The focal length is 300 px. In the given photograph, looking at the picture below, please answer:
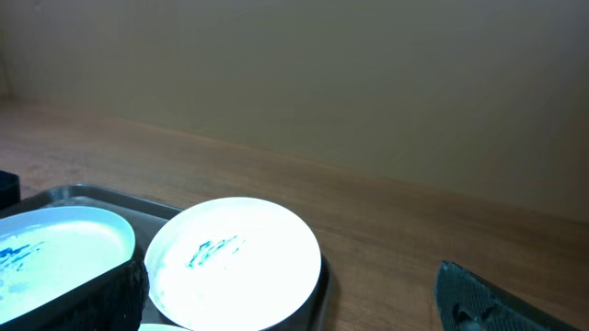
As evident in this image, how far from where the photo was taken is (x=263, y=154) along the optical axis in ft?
2.118

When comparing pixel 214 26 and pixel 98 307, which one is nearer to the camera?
pixel 98 307

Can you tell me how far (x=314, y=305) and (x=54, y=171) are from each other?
47.4cm

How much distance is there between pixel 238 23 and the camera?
58.3 centimetres

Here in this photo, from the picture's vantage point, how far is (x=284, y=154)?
2.161 ft

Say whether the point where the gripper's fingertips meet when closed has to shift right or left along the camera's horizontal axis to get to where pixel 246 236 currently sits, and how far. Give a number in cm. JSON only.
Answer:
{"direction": "left", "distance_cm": 5.5}

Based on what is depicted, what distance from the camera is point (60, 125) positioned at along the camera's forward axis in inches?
26.41

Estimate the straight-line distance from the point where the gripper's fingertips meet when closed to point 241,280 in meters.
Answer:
0.237

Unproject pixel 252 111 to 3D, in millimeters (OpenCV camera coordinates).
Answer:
(-85, -114, 649)

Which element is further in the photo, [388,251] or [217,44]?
[217,44]

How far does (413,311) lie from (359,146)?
352 millimetres

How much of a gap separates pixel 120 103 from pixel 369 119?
60.7 cm

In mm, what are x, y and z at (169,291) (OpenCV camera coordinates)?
(-119, 124, 289)

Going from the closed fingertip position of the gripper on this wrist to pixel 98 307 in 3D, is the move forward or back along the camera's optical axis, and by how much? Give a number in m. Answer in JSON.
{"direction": "back", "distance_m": 0.023}

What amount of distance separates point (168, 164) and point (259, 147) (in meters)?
0.200

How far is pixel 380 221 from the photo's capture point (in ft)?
1.527

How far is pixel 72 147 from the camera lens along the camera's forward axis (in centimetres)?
57.6

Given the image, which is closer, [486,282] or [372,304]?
[486,282]

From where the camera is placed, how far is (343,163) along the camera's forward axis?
0.634m

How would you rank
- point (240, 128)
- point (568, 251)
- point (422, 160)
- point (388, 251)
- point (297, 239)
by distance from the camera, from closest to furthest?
point (297, 239)
point (388, 251)
point (568, 251)
point (422, 160)
point (240, 128)

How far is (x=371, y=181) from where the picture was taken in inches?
23.14

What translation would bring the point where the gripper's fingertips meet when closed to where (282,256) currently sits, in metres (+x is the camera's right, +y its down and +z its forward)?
(-0.010, 0.070, 0.248)

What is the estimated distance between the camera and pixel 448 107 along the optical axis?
53.5 cm

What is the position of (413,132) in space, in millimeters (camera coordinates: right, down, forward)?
(233, -60, 569)

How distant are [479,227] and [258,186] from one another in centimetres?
37.3

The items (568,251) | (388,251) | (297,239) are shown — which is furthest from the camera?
(568,251)

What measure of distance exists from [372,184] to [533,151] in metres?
0.284
